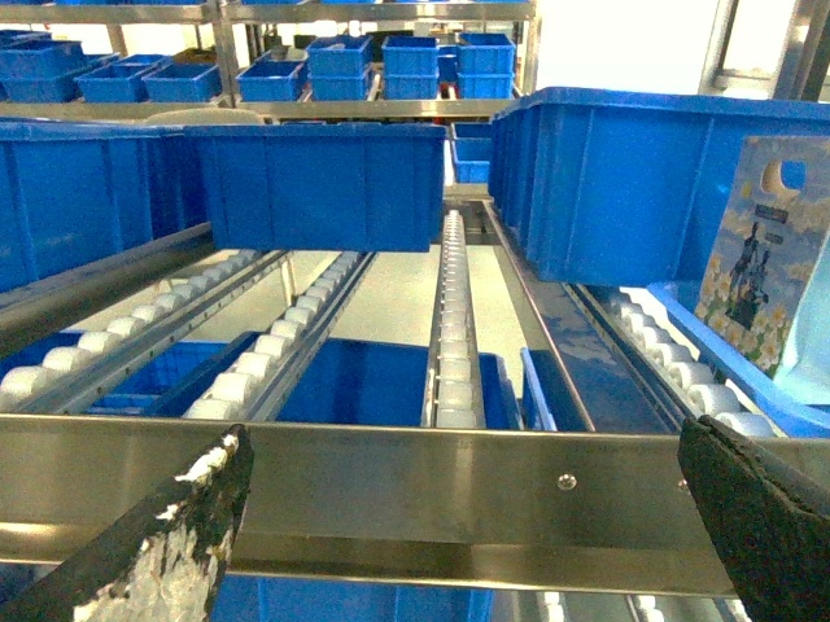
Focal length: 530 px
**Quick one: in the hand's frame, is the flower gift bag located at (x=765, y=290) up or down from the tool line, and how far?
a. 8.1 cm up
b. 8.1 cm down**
b

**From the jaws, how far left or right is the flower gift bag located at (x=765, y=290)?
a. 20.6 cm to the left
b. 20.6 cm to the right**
b

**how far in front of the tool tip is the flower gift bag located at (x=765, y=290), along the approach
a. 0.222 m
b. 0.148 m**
a

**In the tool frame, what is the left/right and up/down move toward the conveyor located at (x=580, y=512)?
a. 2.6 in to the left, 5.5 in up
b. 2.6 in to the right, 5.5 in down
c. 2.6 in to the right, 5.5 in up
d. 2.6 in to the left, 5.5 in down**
b

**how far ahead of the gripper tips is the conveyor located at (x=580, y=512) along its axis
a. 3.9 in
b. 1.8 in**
a

